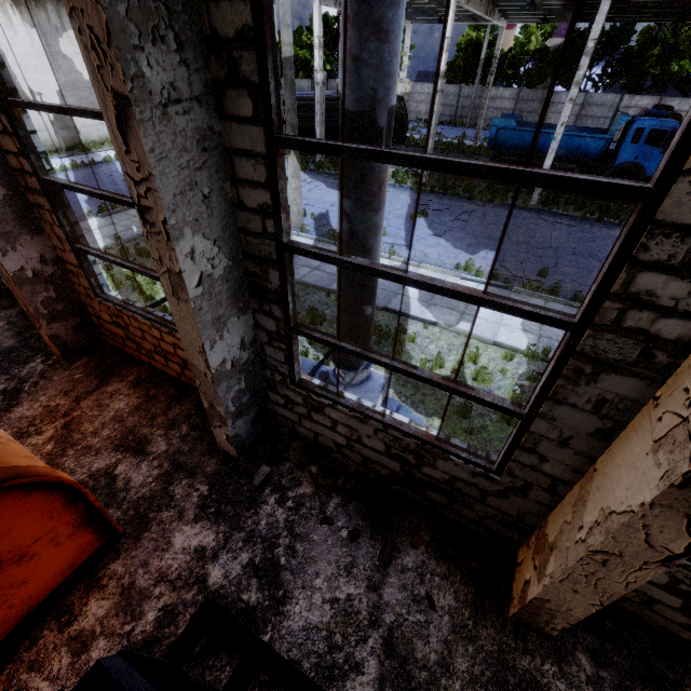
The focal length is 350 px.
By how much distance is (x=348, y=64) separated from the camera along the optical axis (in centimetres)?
326

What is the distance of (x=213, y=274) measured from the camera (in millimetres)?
3660

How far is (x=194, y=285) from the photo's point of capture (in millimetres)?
3492

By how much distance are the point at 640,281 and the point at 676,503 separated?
4.57ft

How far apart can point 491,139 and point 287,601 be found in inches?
897

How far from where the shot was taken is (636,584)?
104 inches

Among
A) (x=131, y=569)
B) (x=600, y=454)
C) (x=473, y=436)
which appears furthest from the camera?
(x=473, y=436)

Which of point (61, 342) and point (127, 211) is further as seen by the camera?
point (127, 211)

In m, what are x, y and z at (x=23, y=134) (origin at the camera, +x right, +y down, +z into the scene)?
(-4.54, -2.97, 4.87)

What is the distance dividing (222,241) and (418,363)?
18.2ft

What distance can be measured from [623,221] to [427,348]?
13.9 m

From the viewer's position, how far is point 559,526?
3439 millimetres

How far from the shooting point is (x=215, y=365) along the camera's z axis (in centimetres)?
416

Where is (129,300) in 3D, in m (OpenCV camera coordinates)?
(-4.08, -0.84, 6.51)

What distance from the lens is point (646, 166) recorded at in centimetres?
1675

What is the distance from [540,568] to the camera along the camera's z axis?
11.6 feet

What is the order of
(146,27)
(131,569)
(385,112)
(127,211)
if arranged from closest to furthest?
(146,27) → (385,112) → (131,569) → (127,211)

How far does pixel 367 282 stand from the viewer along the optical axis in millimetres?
4652

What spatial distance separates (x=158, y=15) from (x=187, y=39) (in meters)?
0.25

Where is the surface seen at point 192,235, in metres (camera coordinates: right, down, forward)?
(-1.45, -1.04, 3.28)

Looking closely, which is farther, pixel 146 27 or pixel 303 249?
pixel 303 249

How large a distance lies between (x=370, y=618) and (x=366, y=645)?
0.79 ft

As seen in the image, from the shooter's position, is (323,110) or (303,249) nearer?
(303,249)
